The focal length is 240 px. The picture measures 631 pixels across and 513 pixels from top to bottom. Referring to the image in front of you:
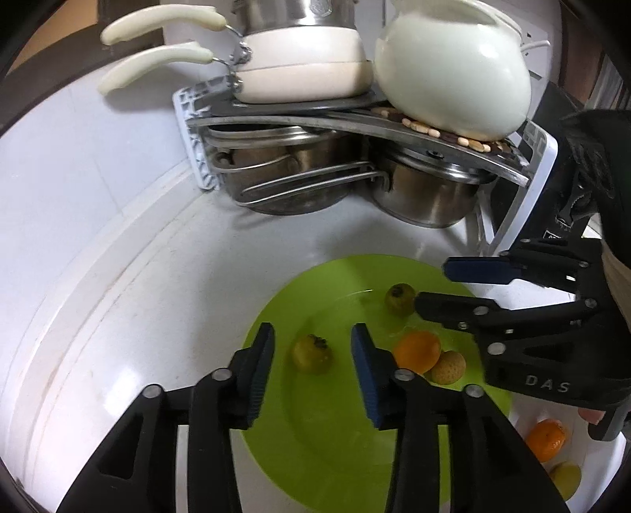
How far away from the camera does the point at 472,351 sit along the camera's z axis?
6.47 inches

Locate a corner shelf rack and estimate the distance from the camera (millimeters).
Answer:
(355, 115), 190 millimeters

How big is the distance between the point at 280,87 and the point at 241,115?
4.9 centimetres

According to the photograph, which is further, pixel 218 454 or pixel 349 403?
pixel 349 403

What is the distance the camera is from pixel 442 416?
6.3 cm

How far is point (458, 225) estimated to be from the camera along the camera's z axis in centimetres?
28.0

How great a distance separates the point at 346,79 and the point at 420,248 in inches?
7.84

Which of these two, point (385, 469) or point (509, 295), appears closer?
point (385, 469)

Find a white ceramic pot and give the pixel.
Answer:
(454, 75)

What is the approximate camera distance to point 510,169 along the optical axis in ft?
0.459

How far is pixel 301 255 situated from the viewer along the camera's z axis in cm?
25.4

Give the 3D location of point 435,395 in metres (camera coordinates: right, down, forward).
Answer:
(0.043, 0.045, 0.069)

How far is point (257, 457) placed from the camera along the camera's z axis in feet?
0.391

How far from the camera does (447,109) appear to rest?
5.36 inches

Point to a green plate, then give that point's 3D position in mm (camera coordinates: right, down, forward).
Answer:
(335, 426), at (16, 112, 145)

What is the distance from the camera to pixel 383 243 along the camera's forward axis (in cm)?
26.1

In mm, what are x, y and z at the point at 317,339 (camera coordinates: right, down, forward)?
(3, 50, 165)

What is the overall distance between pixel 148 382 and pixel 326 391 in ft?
0.525

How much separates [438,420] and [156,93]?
0.390 meters

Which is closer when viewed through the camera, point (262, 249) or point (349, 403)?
point (349, 403)
